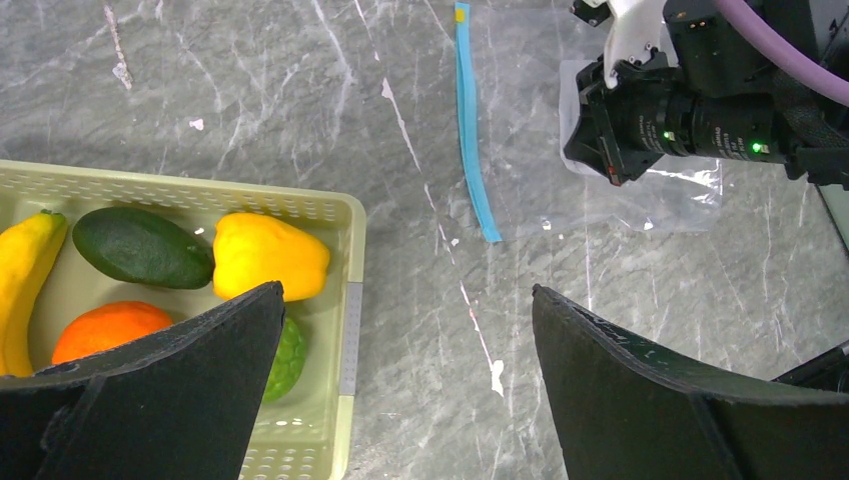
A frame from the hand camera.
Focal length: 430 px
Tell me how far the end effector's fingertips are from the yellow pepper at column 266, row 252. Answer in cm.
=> 20.1 centimeters.
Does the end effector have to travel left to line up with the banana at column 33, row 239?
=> Yes.
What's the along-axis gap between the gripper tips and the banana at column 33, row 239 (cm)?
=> 11.1 centimeters.
